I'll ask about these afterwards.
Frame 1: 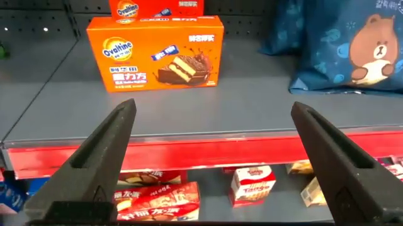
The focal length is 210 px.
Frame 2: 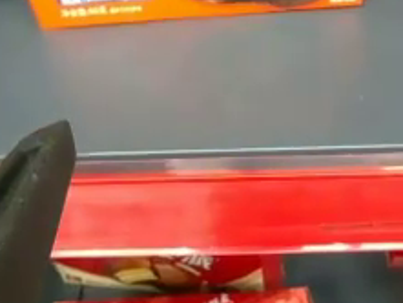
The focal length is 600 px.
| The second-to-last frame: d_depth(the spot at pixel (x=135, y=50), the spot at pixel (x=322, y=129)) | 183 millimeters. |
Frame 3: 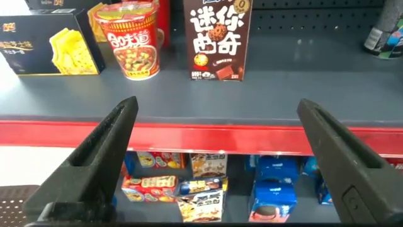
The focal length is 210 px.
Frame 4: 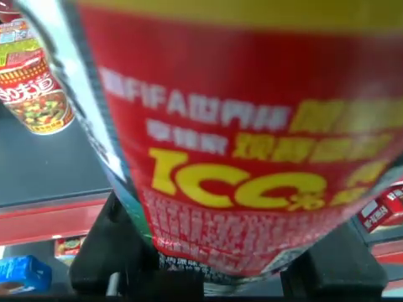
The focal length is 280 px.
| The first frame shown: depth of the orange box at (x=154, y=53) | 288 millimeters. |
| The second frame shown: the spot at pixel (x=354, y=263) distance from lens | 666 millimeters. |
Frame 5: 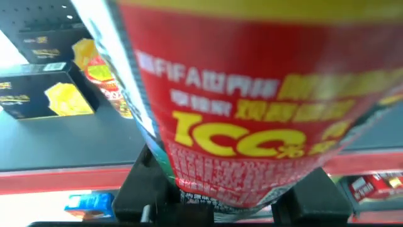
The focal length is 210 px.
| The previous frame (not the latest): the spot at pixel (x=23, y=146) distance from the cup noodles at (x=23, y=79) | 98 millimeters. |
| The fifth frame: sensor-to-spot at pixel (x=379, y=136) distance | 341 millimeters. |
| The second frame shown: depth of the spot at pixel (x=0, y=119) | 294 millimeters. |
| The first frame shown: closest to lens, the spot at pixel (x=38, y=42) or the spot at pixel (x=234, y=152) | The spot at pixel (x=234, y=152). |
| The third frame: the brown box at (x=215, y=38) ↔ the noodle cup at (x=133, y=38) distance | 122 millimeters. |
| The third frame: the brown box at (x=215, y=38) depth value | 299 millimeters. |
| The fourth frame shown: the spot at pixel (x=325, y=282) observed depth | 68 millimeters. |
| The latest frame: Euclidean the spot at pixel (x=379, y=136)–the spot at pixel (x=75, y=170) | 509 millimeters. |
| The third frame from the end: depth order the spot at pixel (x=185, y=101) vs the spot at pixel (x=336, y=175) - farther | The spot at pixel (x=185, y=101). |
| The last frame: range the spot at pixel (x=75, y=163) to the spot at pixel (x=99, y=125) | 79 millimeters. |
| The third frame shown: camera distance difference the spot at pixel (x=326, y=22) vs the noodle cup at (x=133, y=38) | 152 millimeters. |
